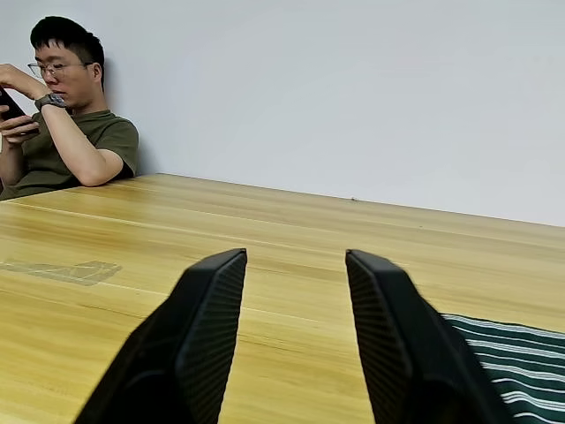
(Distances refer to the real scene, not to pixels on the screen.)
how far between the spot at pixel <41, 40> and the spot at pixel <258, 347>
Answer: 104.0cm.
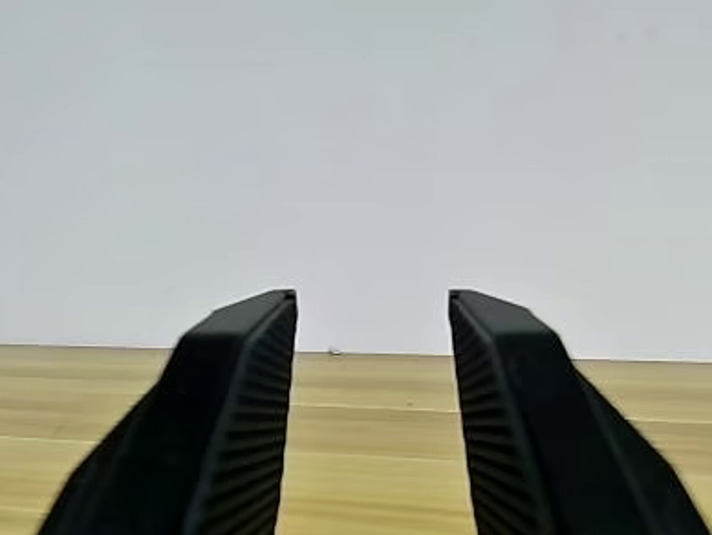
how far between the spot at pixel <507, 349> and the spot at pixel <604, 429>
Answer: 1.4cm.
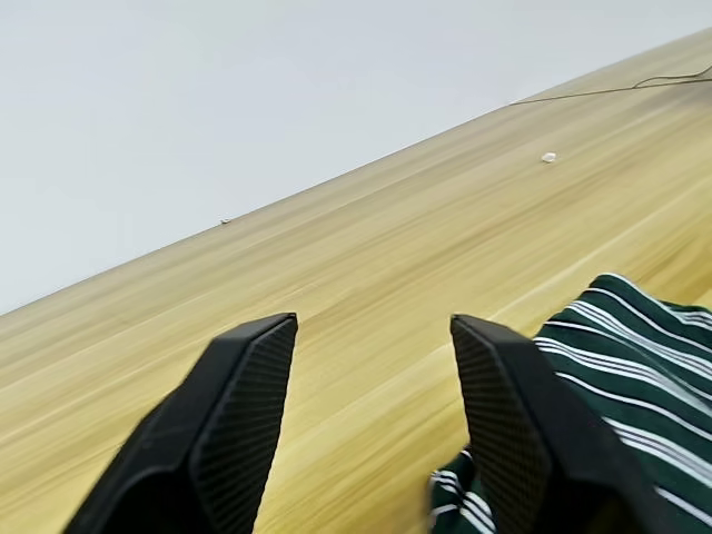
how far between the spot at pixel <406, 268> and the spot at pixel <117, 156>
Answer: 55.9cm.
